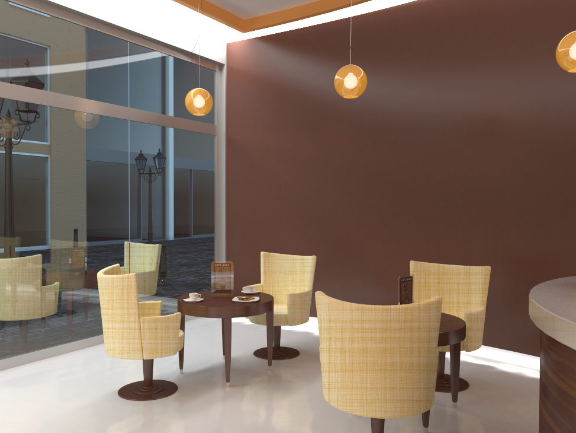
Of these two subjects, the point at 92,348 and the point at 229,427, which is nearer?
the point at 229,427

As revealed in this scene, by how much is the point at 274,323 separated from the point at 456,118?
2.85 metres

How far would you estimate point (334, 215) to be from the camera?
21.4ft

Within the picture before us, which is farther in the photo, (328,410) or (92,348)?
(92,348)

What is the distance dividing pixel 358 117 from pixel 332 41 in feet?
3.40

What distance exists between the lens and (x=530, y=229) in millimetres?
5005

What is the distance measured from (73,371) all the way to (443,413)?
10.7 ft

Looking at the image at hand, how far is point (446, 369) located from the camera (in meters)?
4.89

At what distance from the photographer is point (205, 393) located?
4.26 meters

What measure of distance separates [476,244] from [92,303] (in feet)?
13.5

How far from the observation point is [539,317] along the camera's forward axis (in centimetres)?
224

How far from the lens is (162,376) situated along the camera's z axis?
4666 millimetres

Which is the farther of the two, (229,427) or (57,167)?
(57,167)

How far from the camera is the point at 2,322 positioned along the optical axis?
4834 millimetres

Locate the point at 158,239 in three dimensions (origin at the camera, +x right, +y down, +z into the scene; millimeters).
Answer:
(-1593, 288, 6481)

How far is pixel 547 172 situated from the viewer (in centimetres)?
488

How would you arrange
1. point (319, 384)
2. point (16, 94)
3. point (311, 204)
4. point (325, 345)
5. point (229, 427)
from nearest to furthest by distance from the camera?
point (325, 345) < point (229, 427) < point (319, 384) < point (16, 94) < point (311, 204)

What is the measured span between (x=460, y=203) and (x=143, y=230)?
3.63 m

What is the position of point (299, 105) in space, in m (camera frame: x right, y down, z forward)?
(0.15, -1.43, 6.78)

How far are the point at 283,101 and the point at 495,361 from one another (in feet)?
13.2

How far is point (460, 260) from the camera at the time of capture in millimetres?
5531

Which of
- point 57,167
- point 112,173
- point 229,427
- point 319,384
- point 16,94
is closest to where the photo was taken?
point 229,427

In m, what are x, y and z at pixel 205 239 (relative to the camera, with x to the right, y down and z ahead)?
(-1.13, 0.32, 7.22)
